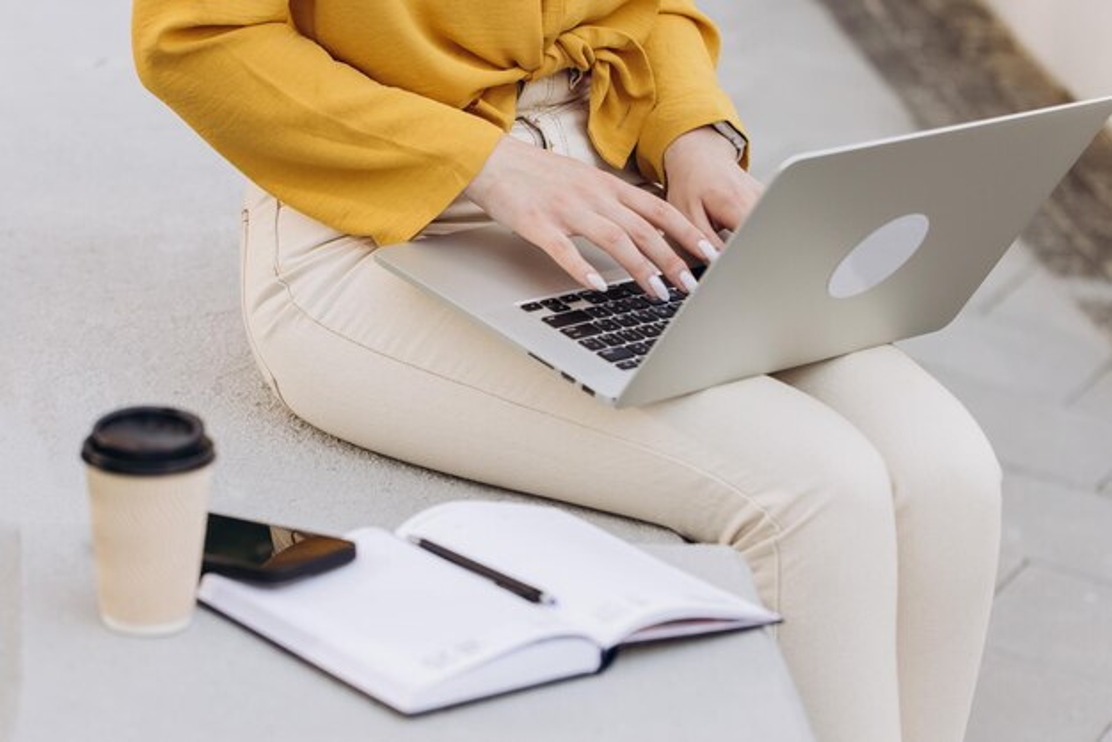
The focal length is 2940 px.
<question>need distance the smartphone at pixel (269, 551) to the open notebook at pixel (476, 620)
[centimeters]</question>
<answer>12.6 centimeters or so.</answer>
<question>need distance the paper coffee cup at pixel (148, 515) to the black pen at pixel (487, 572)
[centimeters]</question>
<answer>19.8 centimeters or so.</answer>
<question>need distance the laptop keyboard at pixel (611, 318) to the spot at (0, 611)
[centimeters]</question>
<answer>43.2 centimeters or so.</answer>
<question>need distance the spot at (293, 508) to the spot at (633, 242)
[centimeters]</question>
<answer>26.5 centimeters or so.</answer>
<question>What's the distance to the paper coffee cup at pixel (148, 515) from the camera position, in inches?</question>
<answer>57.0 inches.</answer>
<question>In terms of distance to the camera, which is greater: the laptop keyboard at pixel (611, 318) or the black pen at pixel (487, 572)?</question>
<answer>The farther one is the laptop keyboard.</answer>
